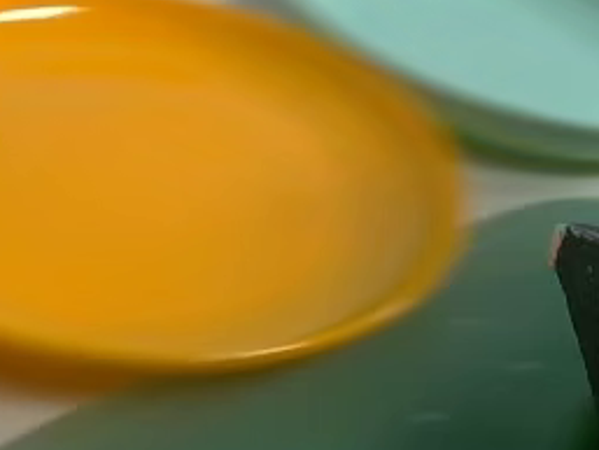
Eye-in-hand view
nearer the camera? the spot at pixel (x=406, y=192) or the spot at pixel (x=110, y=357)
Answer: the spot at pixel (x=110, y=357)
Tell me the distance from the viewpoint to the spot at pixel (x=464, y=241).
Answer: approximately 28.9cm
If I'm looking through this camera, how far away is the spot at pixel (x=327, y=99)?
Answer: approximately 32.6cm
What's the z-distance of the spot at pixel (x=593, y=15) from the camera?
Answer: approximately 45.6cm
Is the spot at pixel (x=45, y=420) out past 40cm from the camera?
Answer: nope
